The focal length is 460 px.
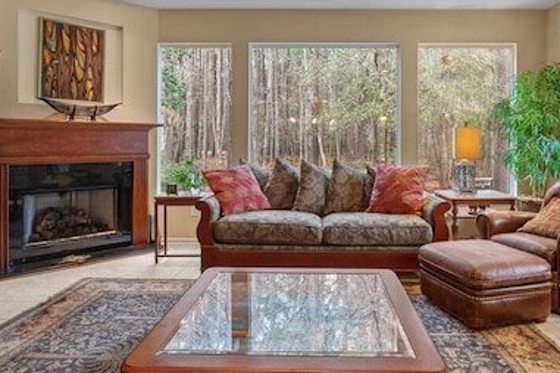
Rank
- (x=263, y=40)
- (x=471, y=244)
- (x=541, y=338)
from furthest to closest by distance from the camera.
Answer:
(x=263, y=40) > (x=471, y=244) > (x=541, y=338)

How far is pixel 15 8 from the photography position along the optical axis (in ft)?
14.1

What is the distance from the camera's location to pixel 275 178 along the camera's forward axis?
4.46 meters

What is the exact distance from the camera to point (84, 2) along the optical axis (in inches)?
183

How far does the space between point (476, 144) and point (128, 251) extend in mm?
3704

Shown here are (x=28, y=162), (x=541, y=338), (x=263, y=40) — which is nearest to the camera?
(x=541, y=338)

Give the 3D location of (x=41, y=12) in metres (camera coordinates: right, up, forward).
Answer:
(-2.31, 1.71, 4.46)

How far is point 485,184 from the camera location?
16.4ft

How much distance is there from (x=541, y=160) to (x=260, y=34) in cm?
329

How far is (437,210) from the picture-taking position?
378cm

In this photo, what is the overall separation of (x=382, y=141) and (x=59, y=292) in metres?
3.46

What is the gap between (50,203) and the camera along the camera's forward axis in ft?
15.4

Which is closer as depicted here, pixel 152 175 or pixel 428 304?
pixel 428 304

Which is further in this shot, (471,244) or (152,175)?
(152,175)

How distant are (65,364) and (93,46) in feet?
11.1

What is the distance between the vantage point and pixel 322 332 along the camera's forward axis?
1882 millimetres

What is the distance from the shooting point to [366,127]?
16.9ft

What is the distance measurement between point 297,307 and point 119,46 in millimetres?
3943

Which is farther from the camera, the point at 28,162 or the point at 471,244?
the point at 28,162

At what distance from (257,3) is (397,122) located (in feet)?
6.70

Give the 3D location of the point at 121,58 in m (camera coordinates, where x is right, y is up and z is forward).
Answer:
(-1.72, 1.41, 4.98)

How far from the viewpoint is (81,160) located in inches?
180

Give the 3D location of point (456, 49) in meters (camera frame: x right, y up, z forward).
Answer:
(2.05, 1.59, 5.05)
